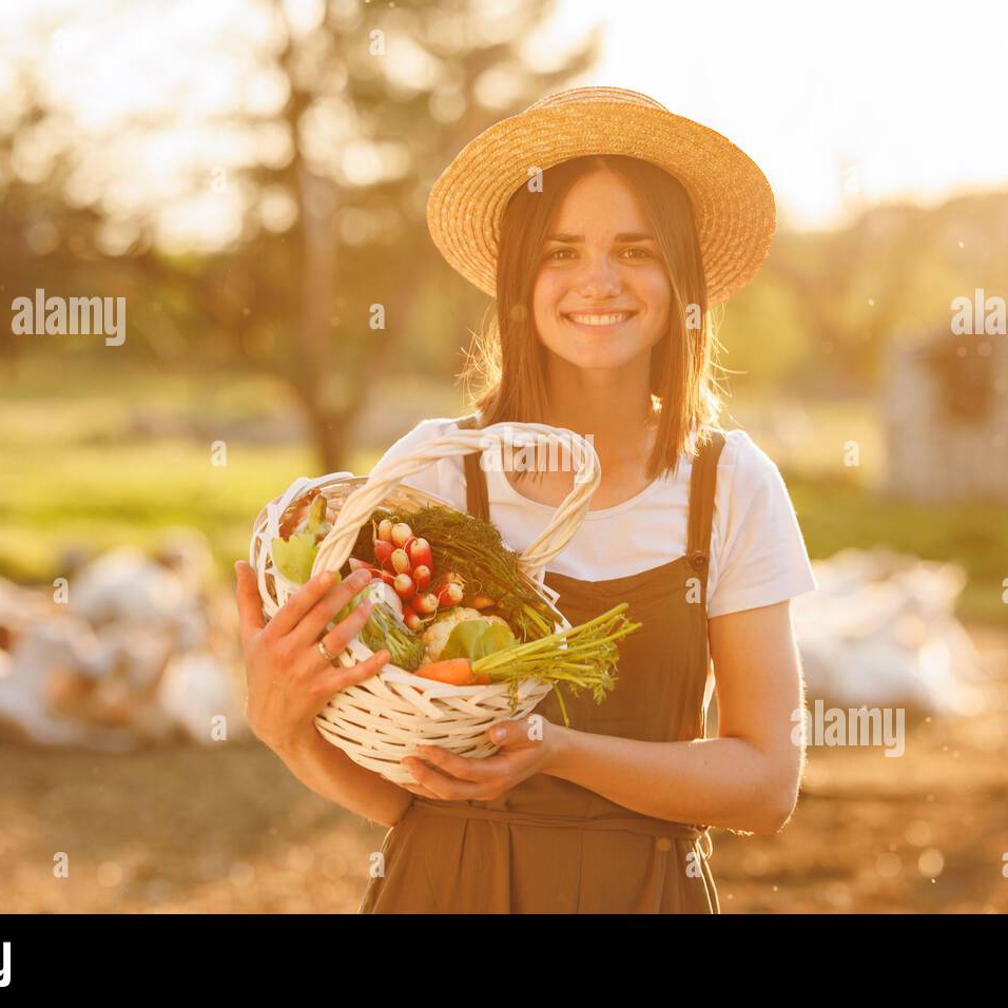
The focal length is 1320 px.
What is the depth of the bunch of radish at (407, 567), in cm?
205.5
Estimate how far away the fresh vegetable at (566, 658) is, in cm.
191.5
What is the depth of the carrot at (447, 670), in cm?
188.7
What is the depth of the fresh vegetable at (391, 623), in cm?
196.0
